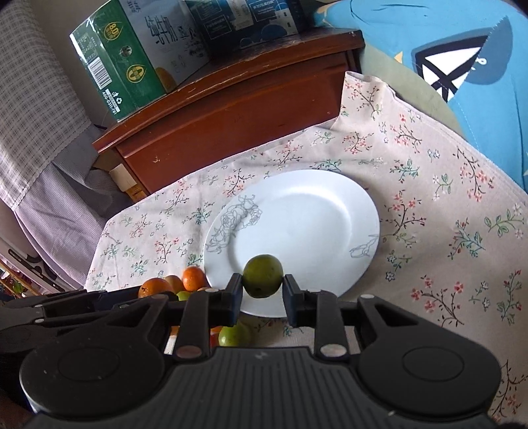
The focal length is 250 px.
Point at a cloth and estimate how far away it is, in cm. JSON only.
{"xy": [449, 261], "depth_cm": 18.6}
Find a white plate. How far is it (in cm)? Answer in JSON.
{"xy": [314, 219], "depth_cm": 28.4}
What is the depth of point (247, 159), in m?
0.420
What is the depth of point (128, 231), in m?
0.429
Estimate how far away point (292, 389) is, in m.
0.044
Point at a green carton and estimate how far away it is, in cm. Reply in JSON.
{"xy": [107, 45], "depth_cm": 24.6}
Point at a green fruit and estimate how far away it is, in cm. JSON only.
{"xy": [263, 273], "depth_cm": 14.2}
